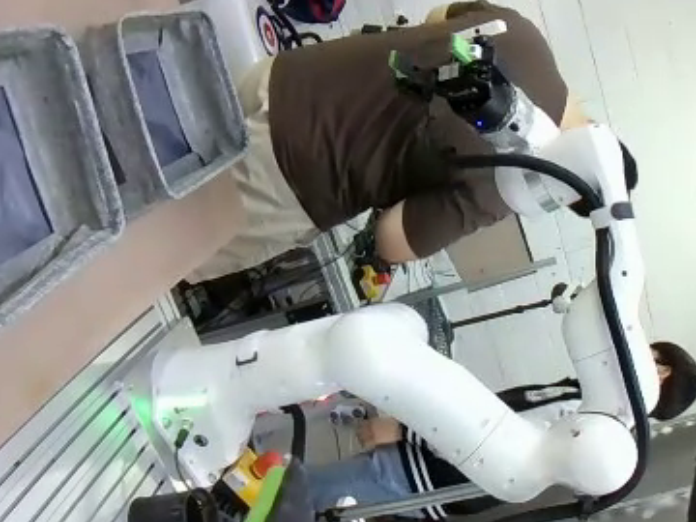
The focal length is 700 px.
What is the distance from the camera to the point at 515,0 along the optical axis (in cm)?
327.7

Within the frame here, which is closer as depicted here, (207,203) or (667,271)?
(207,203)

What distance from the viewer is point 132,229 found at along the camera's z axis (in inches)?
32.42

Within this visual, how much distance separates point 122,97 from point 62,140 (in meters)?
0.09

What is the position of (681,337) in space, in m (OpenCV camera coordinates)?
(1.866, 0.425, 3.609)

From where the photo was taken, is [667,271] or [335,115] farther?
[667,271]

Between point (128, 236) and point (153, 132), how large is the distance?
0.17 meters

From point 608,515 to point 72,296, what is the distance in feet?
10.97

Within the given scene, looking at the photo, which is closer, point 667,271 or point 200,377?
point 200,377

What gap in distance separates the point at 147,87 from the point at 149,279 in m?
0.27

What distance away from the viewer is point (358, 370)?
2.917 ft

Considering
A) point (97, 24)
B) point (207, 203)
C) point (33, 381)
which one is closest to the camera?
point (33, 381)

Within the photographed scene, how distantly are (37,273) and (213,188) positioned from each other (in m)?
0.47

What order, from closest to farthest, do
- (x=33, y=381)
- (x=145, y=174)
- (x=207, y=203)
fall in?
(x=33, y=381)
(x=145, y=174)
(x=207, y=203)

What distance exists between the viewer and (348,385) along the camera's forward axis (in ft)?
2.97

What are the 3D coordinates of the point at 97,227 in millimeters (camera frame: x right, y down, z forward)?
(-255, -35, 682)

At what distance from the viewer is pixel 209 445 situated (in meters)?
1.01

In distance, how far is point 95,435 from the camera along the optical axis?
86.7 cm

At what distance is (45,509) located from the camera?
0.73 m

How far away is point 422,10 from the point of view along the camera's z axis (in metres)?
3.39

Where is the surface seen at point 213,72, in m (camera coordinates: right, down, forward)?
(-0.201, -0.273, 0.990)

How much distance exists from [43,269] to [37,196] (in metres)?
0.10

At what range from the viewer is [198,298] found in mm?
2375
